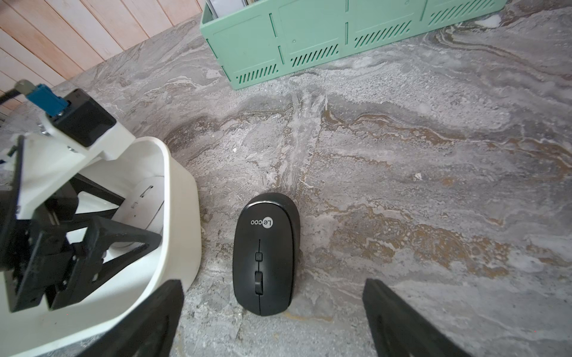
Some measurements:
How far forward along the gripper's pointing direction does the box at (182, 216) sit relative to the gripper's fingertips? Report lengths in centimeters.
Answer: 8.8 cm
How far forward along the gripper's pointing direction does the black mouse at (266, 253) sit relative to the gripper's fingertips? Report lengths in centimeters.
Answer: 6.1 cm
How far do I shift left or right to line up with the box at (182, 216)? Report lengths in centimeters.
Answer: left 8.7 cm
